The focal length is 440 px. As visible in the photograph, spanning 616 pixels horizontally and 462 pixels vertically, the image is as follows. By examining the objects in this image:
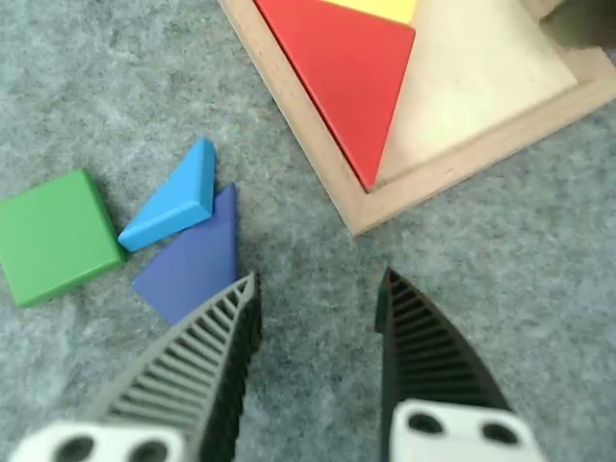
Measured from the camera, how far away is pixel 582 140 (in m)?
0.172

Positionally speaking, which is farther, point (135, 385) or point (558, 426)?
point (558, 426)

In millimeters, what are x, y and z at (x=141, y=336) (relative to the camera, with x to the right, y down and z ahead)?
(-51, 36, 144)

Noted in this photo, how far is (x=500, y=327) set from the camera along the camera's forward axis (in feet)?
0.510

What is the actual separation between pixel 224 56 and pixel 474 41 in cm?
10.0

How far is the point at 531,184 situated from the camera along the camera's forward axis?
16.4 cm

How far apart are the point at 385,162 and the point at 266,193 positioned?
4.8 cm

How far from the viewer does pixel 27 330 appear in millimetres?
143

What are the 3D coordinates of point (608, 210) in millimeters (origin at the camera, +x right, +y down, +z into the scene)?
(120, -6, 169)

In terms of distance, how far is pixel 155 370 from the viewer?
0.286ft

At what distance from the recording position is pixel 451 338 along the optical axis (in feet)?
0.346

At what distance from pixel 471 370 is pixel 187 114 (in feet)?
0.406

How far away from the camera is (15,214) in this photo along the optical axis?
0.137 meters

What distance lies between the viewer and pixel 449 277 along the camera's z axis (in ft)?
0.513

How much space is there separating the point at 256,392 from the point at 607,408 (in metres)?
0.128

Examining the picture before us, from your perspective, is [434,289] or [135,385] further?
[434,289]

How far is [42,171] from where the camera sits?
0.498 ft

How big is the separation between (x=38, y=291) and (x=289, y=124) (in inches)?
3.79

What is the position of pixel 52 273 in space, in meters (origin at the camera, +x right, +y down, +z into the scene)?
(-0.075, 0.015, 0.134)

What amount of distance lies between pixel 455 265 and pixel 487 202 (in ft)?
0.087
